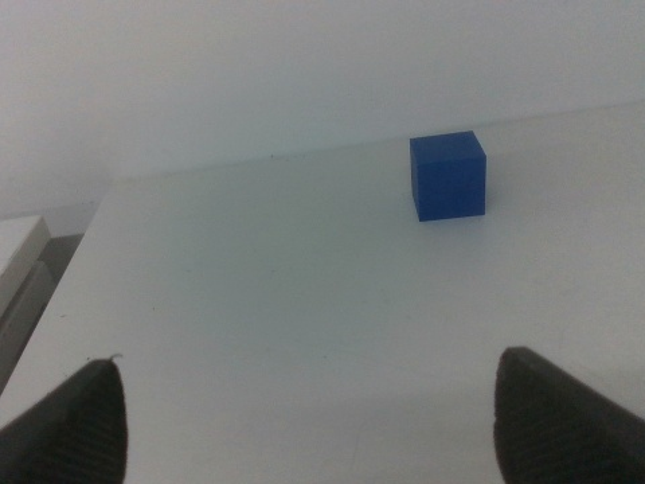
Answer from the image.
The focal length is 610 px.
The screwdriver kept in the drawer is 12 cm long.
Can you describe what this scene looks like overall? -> A mostly bare white surface meets a pale wall, with a single solid-coloured block resting near the back on the right. Two dark, blurry gripper fingers reach in from the bottom corners, and part of a pale object shows at the left edge.
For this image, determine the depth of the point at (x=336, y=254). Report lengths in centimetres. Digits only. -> 46.0
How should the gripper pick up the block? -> Open the fingers around two opposite sides of the block, close them gently until it is held securely, and lift it straight up.
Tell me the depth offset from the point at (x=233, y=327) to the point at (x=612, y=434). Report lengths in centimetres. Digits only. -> -31.8
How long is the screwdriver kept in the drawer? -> The screwdriver is 12 cm long.
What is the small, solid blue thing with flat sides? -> It is a plain blue cube.
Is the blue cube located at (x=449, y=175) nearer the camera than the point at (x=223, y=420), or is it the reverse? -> point at (x=223, y=420)
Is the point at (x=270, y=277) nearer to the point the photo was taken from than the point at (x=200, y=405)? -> nope
